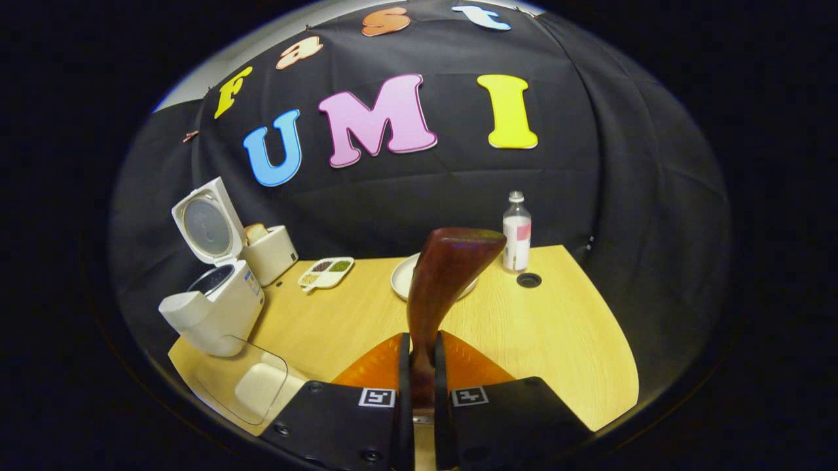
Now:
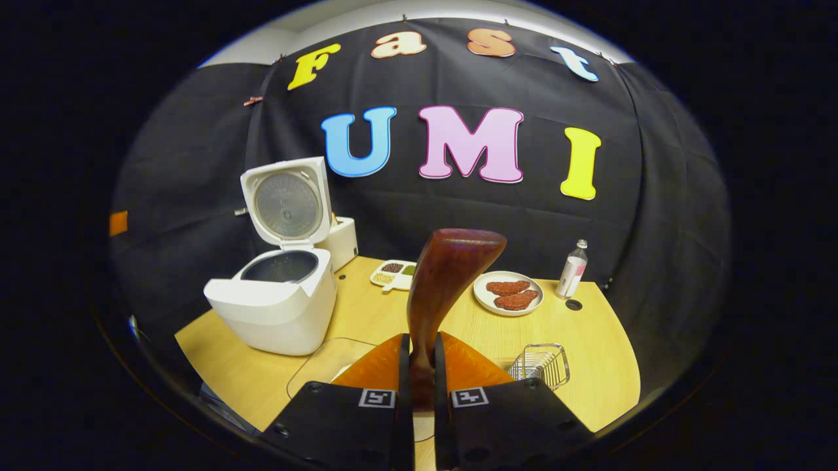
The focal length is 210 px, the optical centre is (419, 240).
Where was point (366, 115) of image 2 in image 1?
[276, 123]
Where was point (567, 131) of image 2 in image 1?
[480, 79]
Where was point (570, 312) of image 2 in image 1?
[524, 290]
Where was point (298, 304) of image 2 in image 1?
[202, 309]
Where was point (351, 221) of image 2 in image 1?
[281, 228]
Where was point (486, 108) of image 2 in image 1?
[382, 81]
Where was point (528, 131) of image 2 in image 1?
[433, 91]
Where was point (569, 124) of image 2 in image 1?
[482, 73]
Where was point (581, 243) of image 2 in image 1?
[515, 196]
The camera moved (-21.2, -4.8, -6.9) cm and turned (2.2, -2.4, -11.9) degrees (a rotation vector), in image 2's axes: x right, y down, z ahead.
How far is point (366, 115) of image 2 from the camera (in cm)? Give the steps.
Same point in image 1: (276, 123)
Lens distortion: too large to triangulate
Depth by eye ≈ 66.3 cm
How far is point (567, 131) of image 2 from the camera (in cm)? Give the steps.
Same point in image 1: (480, 79)
Lens distortion: too large to triangulate
Depth by eye ≈ 50.8 cm
